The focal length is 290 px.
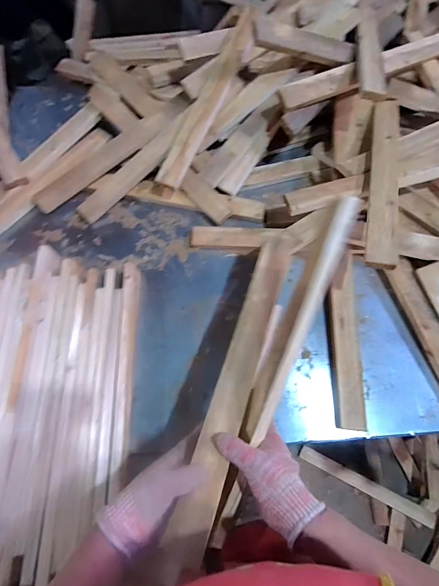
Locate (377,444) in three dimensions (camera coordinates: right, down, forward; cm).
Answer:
(66.5, 63.5, 123.5)

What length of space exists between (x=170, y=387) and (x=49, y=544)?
28.5cm

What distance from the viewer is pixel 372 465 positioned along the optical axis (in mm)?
1215

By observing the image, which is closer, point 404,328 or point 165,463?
point 165,463

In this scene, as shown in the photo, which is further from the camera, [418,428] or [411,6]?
[411,6]

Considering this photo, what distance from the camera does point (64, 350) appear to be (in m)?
0.55

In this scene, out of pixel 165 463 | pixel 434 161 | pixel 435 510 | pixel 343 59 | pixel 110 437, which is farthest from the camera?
pixel 435 510

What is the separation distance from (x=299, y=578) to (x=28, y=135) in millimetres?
1044

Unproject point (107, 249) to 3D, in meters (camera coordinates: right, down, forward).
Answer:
(-0.263, -0.103, 0.692)

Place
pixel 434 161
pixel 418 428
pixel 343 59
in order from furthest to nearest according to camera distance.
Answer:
pixel 343 59, pixel 434 161, pixel 418 428

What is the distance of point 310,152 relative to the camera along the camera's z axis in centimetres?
78.7

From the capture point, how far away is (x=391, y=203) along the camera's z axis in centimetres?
56.3

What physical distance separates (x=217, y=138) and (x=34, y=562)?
88.1 cm

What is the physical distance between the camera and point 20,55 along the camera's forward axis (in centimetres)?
175.9

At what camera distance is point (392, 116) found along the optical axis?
2.302ft

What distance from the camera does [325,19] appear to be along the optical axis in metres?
0.75

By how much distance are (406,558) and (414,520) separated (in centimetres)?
115.9

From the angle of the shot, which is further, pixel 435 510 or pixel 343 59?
pixel 435 510

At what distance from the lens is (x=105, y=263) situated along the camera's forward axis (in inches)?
26.34

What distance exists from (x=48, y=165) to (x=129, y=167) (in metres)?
0.21

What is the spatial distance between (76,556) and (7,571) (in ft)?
0.71

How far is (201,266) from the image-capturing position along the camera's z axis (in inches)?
26.63

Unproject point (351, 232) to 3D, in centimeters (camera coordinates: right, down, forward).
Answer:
(29.5, -13.6, 65.6)
